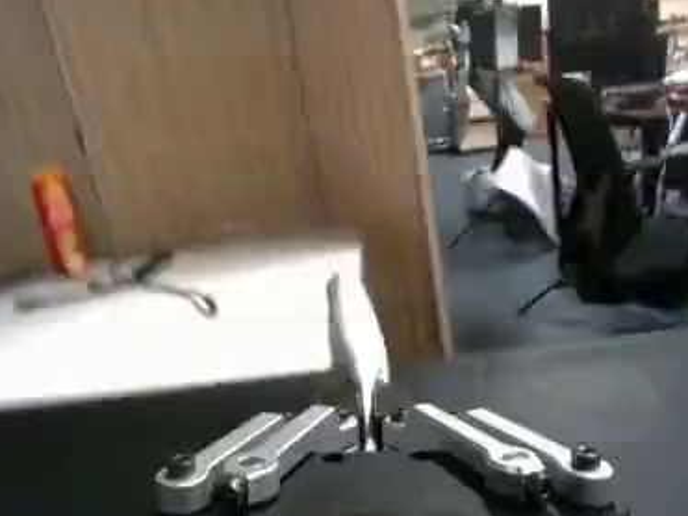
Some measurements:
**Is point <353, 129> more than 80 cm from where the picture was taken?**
yes

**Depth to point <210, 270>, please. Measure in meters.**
About 1.151 m.

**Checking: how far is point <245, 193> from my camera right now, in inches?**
56.3 in or so.

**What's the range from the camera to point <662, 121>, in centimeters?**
Point <662, 121> sits about 215.9 cm away.

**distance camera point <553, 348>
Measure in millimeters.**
About 637 mm from the camera.

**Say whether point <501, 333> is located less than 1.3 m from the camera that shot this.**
no

